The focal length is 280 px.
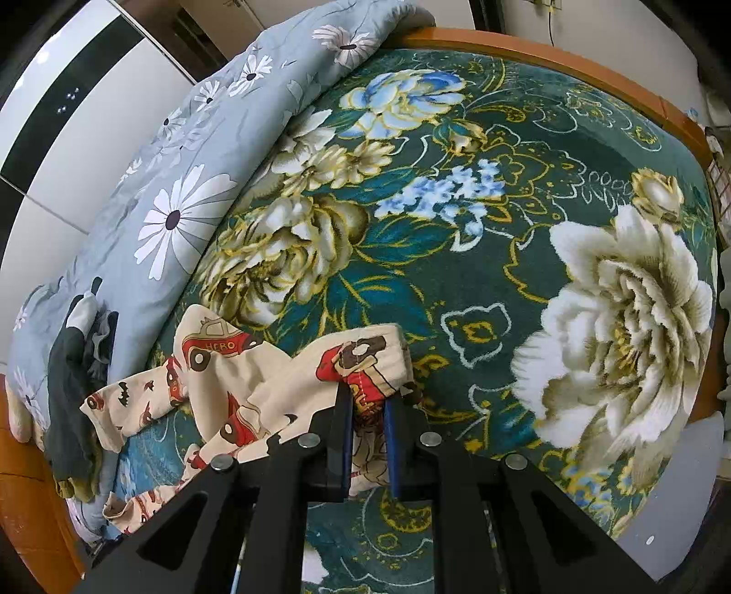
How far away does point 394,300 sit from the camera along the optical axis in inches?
9.33

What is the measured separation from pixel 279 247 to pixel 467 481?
29.9cm

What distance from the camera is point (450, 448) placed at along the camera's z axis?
0.073 metres

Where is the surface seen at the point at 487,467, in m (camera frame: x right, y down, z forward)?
(0.036, 0.045, 0.068)

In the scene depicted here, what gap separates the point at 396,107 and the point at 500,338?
1.099 ft

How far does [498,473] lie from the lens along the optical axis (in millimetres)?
65

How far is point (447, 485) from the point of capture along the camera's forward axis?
2.30 inches

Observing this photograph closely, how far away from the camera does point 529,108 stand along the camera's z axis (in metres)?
0.237

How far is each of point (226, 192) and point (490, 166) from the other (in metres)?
0.347

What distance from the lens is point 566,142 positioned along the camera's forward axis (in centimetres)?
20.9

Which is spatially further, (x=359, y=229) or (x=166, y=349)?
(x=166, y=349)

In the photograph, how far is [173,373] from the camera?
293 mm

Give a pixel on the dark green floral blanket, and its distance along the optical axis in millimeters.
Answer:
(457, 273), 224 millimeters

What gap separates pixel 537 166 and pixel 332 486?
310 millimetres

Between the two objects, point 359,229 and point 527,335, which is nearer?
point 527,335

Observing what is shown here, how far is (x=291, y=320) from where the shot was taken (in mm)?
269

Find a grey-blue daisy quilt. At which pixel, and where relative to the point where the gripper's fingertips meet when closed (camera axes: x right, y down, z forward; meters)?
[182, 182], offset (-0.302, -0.254, 0.225)

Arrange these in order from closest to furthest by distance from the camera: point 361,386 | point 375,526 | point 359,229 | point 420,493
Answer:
point 420,493 < point 361,386 < point 375,526 < point 359,229

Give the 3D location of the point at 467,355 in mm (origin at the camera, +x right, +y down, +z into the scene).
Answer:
(78, 32, 203)
